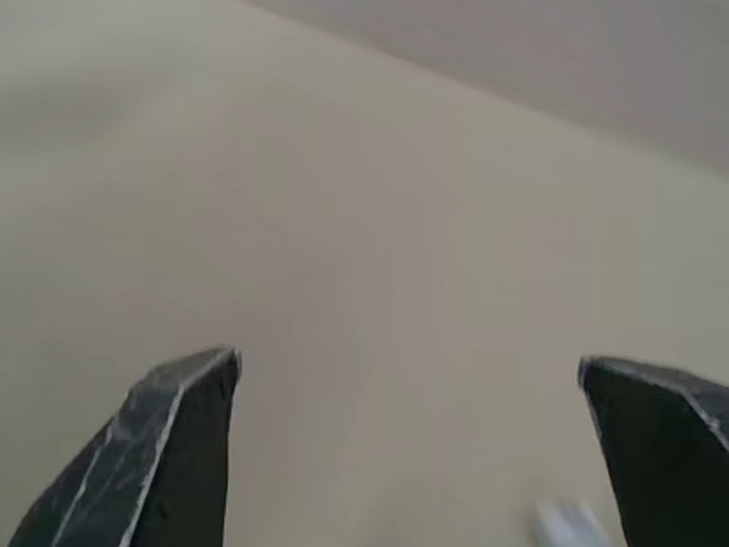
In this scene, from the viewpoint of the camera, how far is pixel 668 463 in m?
0.077

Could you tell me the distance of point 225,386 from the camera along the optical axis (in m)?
0.092

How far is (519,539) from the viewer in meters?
0.167

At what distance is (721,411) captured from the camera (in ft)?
0.236

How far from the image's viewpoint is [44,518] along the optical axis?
6.1cm
